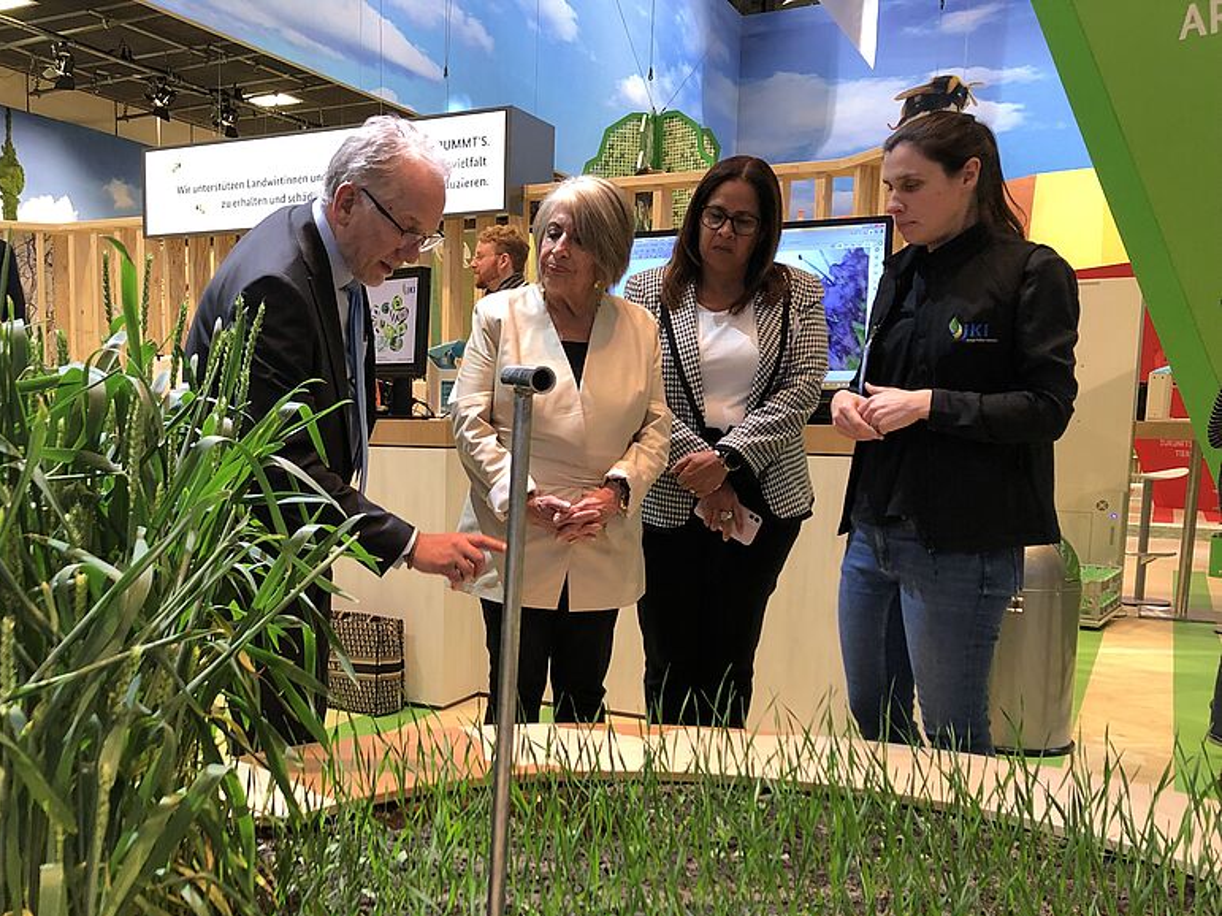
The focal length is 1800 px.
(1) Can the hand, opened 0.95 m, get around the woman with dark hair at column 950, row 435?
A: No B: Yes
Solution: B: Yes
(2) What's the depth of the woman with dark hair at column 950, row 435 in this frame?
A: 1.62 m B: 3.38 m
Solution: B: 3.38 m
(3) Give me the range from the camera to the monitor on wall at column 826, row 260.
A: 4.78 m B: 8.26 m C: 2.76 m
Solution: A: 4.78 m
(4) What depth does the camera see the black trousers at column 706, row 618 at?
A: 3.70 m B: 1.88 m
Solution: A: 3.70 m
